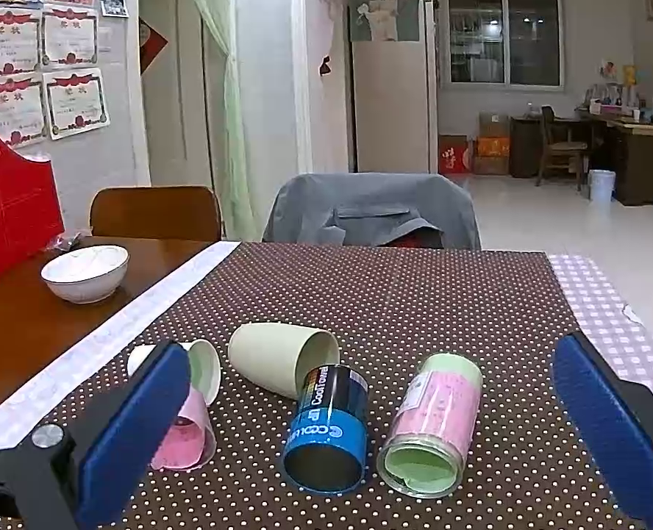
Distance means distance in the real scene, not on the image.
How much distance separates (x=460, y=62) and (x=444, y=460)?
196.28 inches

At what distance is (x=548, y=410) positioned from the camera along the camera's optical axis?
406 millimetres

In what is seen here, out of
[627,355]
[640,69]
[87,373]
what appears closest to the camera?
[627,355]

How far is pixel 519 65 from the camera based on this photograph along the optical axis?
14.195 feet

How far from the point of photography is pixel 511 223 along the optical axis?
307.6cm

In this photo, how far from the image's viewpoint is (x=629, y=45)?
3773 mm

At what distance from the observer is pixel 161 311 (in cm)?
67.2

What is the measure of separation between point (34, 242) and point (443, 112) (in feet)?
15.165

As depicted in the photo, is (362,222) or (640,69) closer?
(362,222)

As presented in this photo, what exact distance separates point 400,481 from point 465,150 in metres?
4.652

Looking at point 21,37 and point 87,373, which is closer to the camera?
point 87,373

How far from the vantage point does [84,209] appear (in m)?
1.374

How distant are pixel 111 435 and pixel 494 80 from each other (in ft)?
17.070

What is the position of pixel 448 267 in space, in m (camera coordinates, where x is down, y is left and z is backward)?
(0.005, -0.206, -0.756)

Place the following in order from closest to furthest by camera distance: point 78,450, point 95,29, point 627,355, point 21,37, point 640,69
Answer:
point 78,450, point 627,355, point 21,37, point 95,29, point 640,69

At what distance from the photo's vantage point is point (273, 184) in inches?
101.80

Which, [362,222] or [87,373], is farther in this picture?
[362,222]

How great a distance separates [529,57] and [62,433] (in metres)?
5.282

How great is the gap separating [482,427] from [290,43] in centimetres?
234.0

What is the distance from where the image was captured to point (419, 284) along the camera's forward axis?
71.3 cm

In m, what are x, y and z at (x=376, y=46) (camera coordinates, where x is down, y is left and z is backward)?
(-1.875, -0.406, -3.581)

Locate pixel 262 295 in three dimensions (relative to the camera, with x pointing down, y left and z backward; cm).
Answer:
(4.9, 10.1, -70.9)

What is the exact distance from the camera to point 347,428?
348 mm
